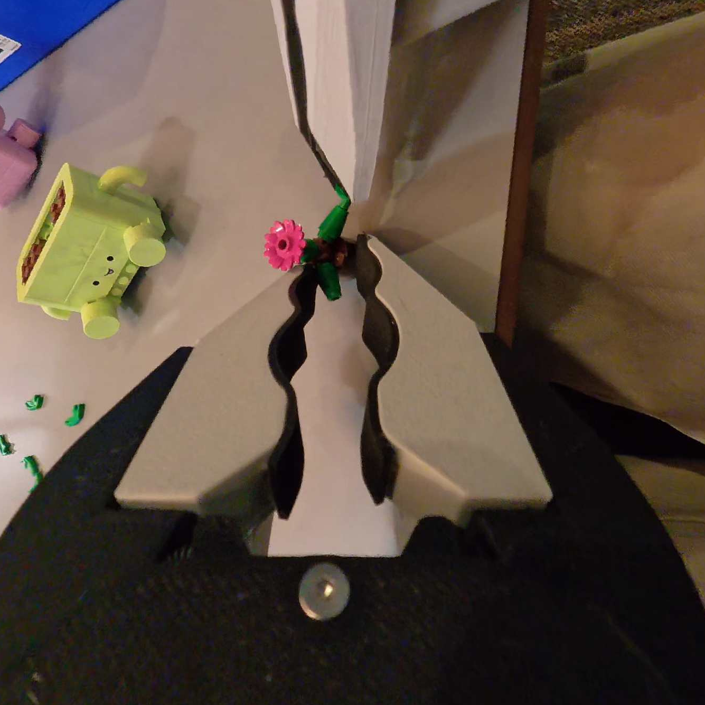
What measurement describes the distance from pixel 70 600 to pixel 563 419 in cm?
8.0

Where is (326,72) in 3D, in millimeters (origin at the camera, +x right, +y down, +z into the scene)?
(-6, -65, 90)

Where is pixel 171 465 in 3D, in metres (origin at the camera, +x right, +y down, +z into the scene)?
(-0.029, 0.018, 0.070)

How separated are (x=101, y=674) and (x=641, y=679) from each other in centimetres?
5.5

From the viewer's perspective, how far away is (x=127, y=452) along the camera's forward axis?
7.1 centimetres

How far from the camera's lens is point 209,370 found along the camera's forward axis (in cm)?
8.7

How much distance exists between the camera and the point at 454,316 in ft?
0.34

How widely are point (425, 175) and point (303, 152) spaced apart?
5.4 centimetres

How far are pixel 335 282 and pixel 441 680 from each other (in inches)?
4.04

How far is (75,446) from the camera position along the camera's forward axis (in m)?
0.07

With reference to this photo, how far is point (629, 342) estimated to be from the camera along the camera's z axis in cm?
17.8

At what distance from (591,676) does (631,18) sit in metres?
0.92

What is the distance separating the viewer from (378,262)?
11.8cm

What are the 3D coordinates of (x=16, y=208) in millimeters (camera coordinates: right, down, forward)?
(-244, -105, 286)

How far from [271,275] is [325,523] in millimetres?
97

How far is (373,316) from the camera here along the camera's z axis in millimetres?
110

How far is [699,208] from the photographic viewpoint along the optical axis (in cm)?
14.5

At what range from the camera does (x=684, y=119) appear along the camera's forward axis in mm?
147
